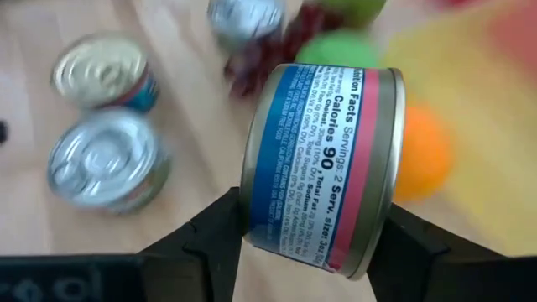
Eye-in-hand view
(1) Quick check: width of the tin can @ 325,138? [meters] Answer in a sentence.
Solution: The tin can @ 325,138 is approximately 0.043 meters in width.
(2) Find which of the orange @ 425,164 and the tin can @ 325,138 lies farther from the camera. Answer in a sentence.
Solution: Of the orange @ 425,164 and the tin can @ 325,138, the more remote from the camera is the orange.
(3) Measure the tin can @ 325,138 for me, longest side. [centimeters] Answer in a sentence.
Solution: From one end to the other, the tin can @ 325,138 is roughly 6.5 centimeters.
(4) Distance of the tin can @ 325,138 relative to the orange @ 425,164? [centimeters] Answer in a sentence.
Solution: Measured in 3D, the distance from the orange @ 425,164 to the tin can @ 325,138 is 13.8 centimeters.
